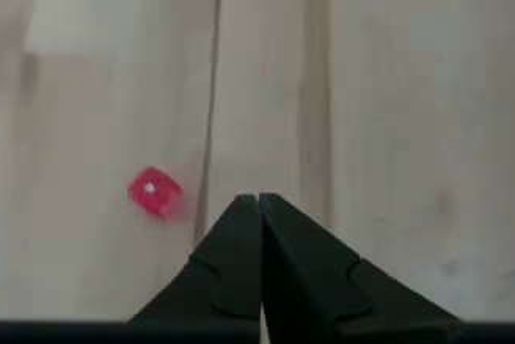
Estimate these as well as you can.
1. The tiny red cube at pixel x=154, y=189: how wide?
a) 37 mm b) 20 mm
b
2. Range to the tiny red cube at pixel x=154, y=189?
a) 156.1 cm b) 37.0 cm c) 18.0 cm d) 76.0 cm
c
